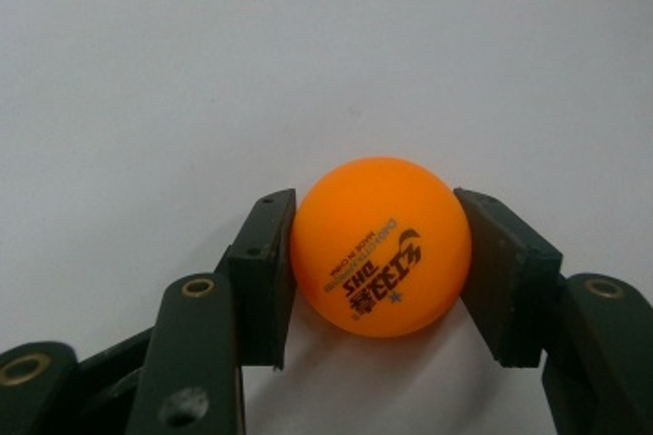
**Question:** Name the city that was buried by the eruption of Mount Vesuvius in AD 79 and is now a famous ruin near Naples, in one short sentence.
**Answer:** The city was Pompeii.

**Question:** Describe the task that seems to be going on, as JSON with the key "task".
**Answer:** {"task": "grasping a ping-pong ball with a two-jaw gripper"}

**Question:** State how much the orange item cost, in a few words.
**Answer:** Can't tell from the photo.

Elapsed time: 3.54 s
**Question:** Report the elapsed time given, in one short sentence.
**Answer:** The elapsed time is 3.54 s.

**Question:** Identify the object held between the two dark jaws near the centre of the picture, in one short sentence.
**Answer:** It is an orange ping-pong ball with dark printing on it.

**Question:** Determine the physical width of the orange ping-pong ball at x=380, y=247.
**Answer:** That'd be about 1.3 inches.

